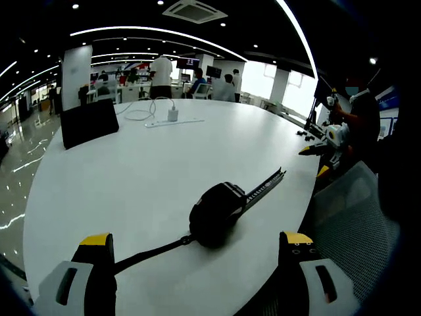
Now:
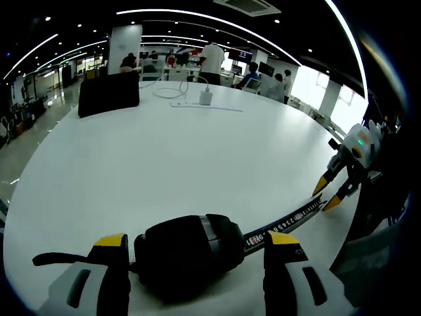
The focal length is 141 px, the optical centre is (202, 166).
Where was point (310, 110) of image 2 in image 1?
[261, 101]
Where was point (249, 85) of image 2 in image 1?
[199, 90]
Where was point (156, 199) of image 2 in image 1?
[176, 196]
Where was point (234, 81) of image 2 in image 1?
[184, 90]
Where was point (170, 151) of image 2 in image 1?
[167, 163]
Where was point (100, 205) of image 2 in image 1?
[135, 212]
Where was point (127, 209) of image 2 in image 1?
[159, 208]
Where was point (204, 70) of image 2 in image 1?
[155, 84]
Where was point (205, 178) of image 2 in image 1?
[199, 175]
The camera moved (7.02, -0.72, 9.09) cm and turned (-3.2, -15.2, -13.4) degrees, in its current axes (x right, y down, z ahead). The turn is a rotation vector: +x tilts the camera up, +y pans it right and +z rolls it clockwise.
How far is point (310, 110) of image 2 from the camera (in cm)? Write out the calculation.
In image 1: (261, 101)
Lens distortion: too large to triangulate
Estimated depth ≈ 371.8 cm
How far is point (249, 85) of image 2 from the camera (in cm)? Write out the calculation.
In image 1: (199, 90)
Lens distortion: too large to triangulate
Estimated depth ≈ 242.2 cm
